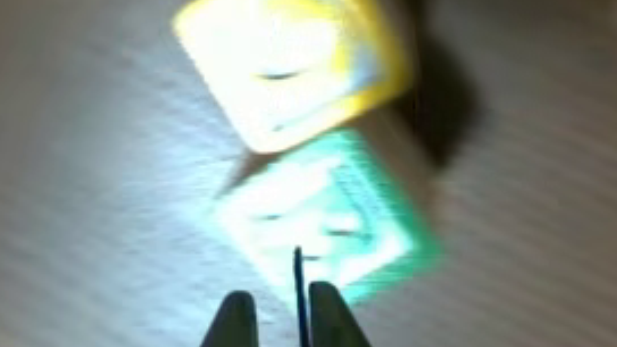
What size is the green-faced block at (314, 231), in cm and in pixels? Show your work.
True size ≈ 3.6 cm
Endpoints: (253, 262), (423, 177)
Apparent size = √((423 - 253)² + (262 - 177)²) = 190 px
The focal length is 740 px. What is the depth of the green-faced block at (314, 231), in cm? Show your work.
Distance = focal length × true size / apparent size = 740 × 3.6 / 190 = 14.0 cm
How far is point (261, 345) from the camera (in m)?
0.180
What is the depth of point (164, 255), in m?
0.178
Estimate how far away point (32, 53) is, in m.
0.169
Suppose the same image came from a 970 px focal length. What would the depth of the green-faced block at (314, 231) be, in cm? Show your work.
Distance = focal length × true size / apparent size = 970 × 3.6 / 190 = 18.4 cm
